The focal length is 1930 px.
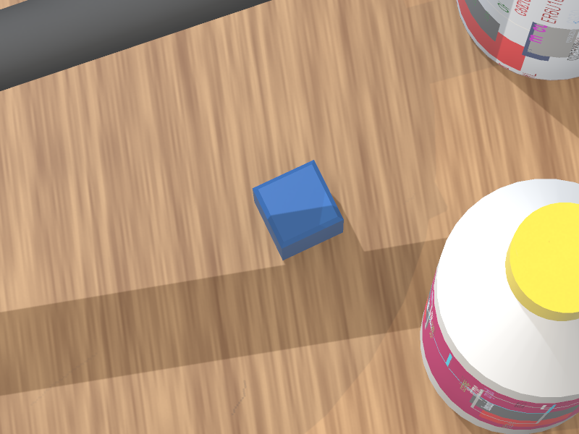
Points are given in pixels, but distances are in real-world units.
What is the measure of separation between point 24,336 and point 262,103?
11.4 centimetres

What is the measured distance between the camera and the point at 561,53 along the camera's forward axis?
2.070 feet

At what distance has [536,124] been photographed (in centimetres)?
66.2

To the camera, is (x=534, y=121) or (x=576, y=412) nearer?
(x=576, y=412)

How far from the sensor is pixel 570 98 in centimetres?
66.4

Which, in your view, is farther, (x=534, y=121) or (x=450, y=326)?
(x=534, y=121)

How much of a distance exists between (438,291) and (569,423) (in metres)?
0.111

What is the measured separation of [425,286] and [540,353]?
0.393ft

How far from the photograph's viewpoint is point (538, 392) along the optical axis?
544 mm

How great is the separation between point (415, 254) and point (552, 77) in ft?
0.252

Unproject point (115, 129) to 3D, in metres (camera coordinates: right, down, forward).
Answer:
(-0.060, -0.030, 0.664)

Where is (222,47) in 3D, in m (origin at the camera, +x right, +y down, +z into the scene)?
(-0.023, -0.059, 0.670)

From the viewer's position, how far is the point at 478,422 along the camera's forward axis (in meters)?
0.631

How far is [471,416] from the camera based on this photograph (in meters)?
0.627

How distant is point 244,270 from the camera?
25.67 inches

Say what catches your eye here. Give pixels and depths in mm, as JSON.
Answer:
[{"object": "cube", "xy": [298, 210], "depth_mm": 633}]

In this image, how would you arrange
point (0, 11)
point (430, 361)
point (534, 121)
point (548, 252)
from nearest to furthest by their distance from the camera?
point (548, 252)
point (0, 11)
point (430, 361)
point (534, 121)

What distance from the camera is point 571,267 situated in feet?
1.675
